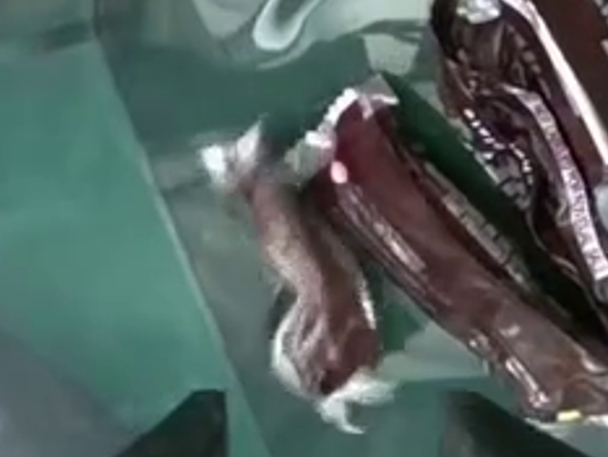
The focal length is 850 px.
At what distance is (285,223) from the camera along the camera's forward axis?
0.613 feet

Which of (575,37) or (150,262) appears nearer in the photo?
(575,37)

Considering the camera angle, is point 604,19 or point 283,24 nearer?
point 604,19

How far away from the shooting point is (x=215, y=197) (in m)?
0.210

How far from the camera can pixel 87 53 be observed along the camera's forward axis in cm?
20.1

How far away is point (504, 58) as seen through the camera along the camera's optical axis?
153mm

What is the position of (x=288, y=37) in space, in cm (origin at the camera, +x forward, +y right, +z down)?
(18.8, -0.4, -4.1)

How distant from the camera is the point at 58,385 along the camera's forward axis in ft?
0.602

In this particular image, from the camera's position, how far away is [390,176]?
0.177 metres

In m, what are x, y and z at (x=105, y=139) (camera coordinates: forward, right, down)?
(0.206, -0.049, -0.022)

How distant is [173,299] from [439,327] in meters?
0.073

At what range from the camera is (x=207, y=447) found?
8.4 cm

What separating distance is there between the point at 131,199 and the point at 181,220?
1.4 cm

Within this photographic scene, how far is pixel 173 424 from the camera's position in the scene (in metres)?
0.091

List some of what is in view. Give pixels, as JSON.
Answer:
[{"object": "clear bin", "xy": [35, 202]}]

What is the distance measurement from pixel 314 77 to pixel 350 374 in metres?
0.067

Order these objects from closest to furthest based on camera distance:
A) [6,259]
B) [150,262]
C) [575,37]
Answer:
[575,37] < [6,259] < [150,262]

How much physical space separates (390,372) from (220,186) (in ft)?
0.196
